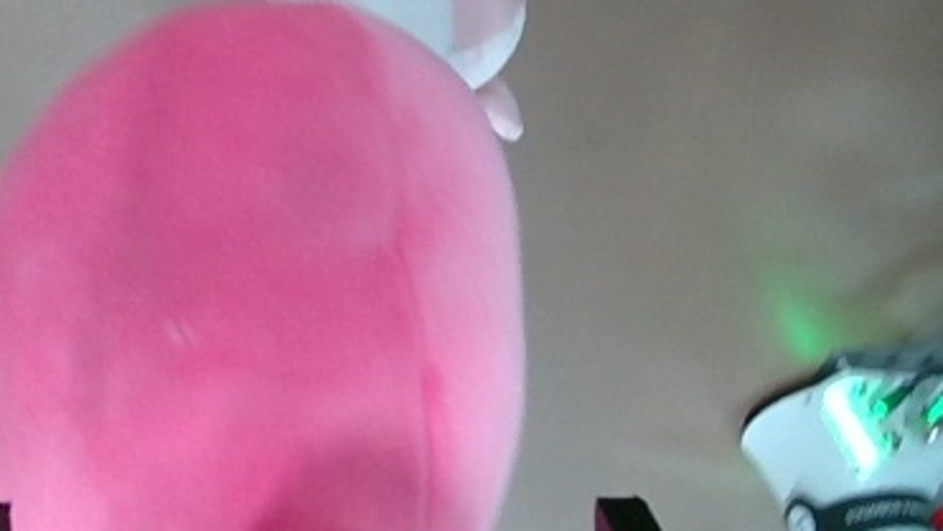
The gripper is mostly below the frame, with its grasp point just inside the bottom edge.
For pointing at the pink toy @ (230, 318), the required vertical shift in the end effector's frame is up.
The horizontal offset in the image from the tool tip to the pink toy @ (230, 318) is 0.015 m to the left.
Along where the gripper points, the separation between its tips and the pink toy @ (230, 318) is 0.025 m.
